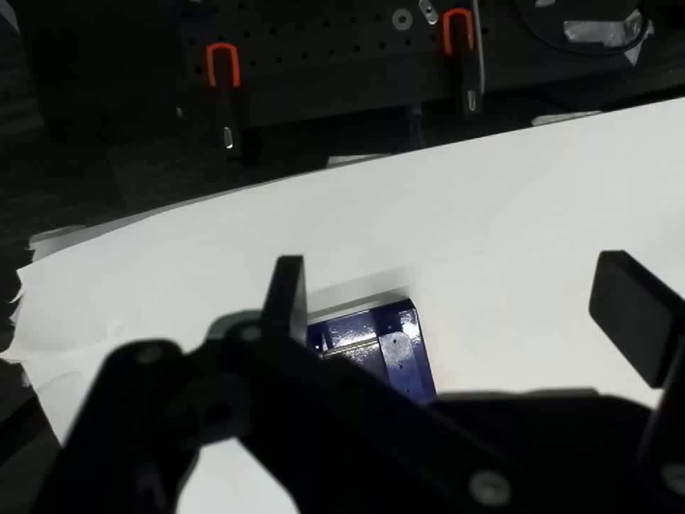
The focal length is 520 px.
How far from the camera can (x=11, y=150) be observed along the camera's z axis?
1.292 m

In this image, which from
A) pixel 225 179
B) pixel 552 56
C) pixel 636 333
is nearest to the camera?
pixel 636 333

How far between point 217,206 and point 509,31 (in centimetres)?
27.5

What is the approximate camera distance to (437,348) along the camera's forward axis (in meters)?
0.485

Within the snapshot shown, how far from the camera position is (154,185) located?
1.286m

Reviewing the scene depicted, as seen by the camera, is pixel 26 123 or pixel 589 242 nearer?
pixel 589 242

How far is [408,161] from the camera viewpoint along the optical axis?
439mm

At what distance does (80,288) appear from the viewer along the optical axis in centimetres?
47.5

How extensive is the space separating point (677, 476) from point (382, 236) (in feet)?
1.295

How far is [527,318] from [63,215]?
1199 millimetres

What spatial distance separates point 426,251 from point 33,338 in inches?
14.08

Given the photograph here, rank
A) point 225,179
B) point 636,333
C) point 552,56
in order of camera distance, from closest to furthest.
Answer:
1. point 636,333
2. point 552,56
3. point 225,179

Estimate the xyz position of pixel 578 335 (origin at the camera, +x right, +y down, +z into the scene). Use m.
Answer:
(0.221, 0.074, 0.475)

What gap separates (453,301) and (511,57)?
0.691ft

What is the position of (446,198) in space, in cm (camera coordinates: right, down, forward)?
(9.0, -5.1, 44.6)

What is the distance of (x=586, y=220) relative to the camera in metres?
0.445

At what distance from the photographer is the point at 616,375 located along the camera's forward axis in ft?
1.589

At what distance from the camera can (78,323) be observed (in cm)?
48.0

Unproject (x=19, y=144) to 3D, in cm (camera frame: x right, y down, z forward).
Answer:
(-75.5, -26.4, 128.8)

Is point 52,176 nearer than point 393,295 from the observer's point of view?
No

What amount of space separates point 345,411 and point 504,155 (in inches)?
15.50

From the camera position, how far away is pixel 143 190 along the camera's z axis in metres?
1.290
